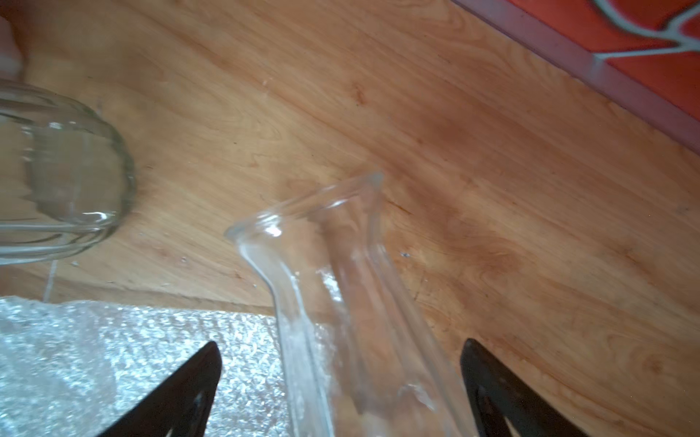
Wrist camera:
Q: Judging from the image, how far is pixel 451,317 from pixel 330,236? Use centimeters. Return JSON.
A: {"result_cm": 11.4}
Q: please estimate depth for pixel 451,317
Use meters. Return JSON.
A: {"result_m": 0.195}
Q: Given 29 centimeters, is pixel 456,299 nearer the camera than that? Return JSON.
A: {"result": true}
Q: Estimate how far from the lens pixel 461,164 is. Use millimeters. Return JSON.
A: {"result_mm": 189}
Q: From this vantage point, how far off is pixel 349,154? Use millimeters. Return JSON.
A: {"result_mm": 190}
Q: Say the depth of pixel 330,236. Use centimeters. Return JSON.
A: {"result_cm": 19.3}
